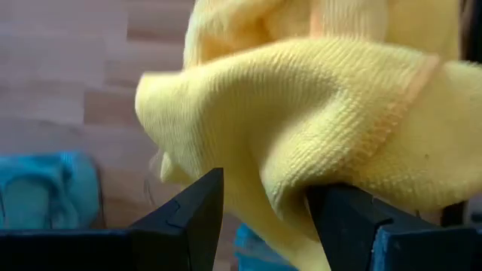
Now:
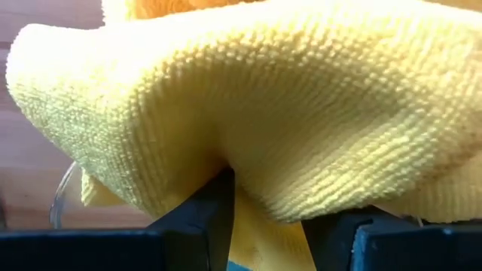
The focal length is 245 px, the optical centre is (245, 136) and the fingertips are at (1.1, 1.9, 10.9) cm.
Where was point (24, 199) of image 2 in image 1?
[115, 191]
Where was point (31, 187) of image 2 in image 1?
[120, 182]
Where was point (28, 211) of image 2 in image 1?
[116, 200]
